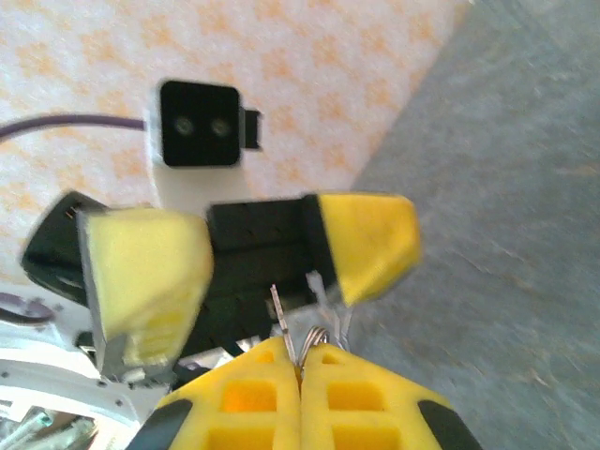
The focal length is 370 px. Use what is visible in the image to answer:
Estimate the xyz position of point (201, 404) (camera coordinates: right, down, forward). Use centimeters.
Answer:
(-1.8, 3.1, 6.3)

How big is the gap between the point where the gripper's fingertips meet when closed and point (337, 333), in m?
0.37

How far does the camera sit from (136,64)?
595 millimetres

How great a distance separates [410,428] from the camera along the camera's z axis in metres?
0.06

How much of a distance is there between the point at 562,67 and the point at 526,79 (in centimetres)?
3.8

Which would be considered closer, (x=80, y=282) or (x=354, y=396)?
(x=354, y=396)

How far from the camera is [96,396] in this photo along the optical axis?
36.8 centimetres

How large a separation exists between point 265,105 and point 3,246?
51.6 centimetres

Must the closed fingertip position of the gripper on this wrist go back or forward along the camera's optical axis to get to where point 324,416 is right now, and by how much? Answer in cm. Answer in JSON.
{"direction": "back", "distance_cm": 3.4}

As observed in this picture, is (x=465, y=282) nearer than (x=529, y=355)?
No

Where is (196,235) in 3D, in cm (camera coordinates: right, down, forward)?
(-2.8, 0.4, 9.5)

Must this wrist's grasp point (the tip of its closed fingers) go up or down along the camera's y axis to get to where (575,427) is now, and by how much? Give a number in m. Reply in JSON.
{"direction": "down", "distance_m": 0.082}

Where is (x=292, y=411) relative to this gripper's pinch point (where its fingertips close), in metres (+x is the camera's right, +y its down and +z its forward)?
(-0.002, -0.003, -0.032)

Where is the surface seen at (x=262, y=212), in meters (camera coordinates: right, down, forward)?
(-0.021, -0.005, 0.181)

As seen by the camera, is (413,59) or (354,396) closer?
(354,396)

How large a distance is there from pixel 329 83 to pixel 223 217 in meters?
0.56

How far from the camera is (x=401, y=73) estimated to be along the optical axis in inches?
27.12

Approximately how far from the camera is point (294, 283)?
191mm

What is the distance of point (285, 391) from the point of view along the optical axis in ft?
0.22

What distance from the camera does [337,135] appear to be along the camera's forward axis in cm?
69.5

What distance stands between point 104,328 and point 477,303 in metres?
0.29

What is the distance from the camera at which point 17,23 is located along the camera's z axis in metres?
0.55

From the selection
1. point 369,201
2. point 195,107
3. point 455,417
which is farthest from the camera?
point 195,107

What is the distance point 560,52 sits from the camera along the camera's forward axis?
0.37 meters

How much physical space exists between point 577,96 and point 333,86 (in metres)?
0.42

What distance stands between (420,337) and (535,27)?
38.5 centimetres

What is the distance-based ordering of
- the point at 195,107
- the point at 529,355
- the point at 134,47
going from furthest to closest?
the point at 134,47 → the point at 529,355 → the point at 195,107
